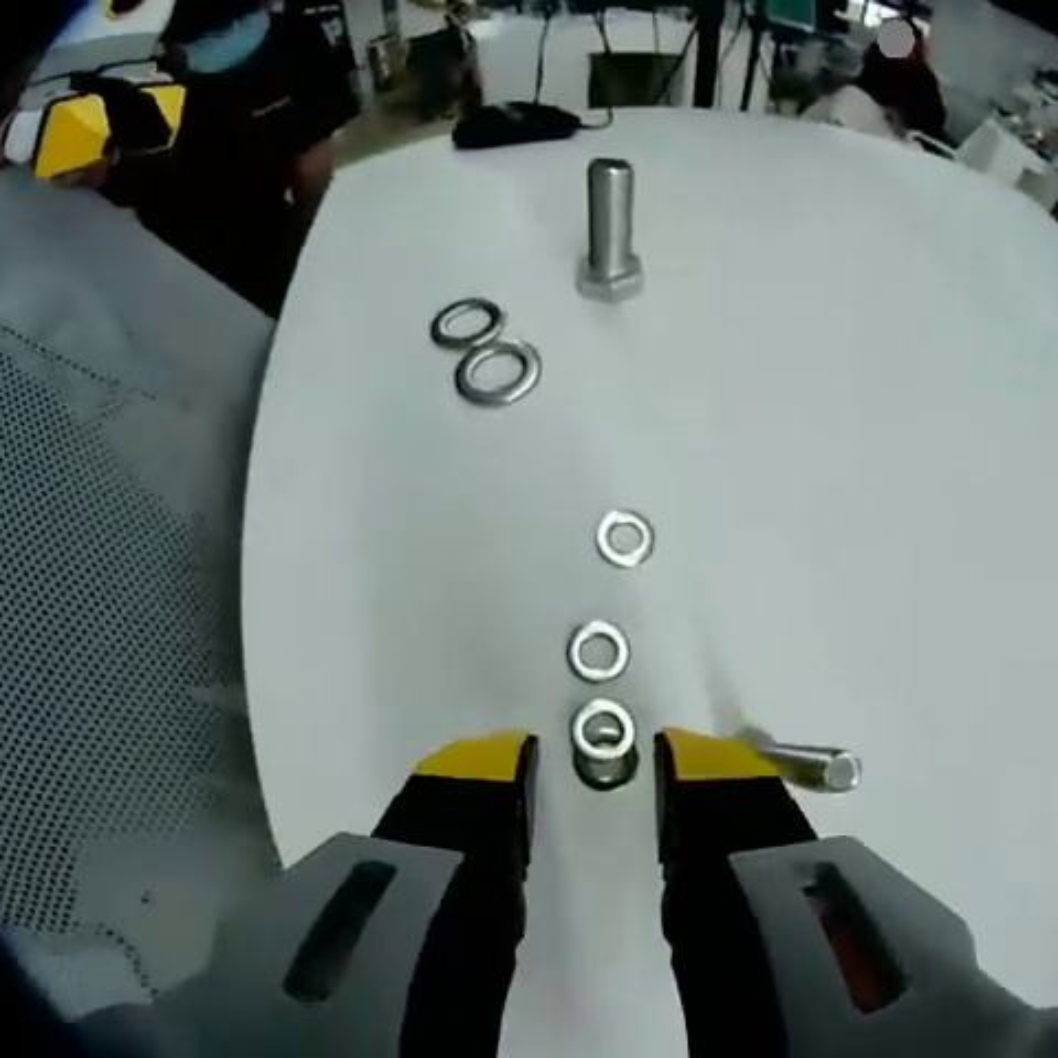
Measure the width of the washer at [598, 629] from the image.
0.018 m
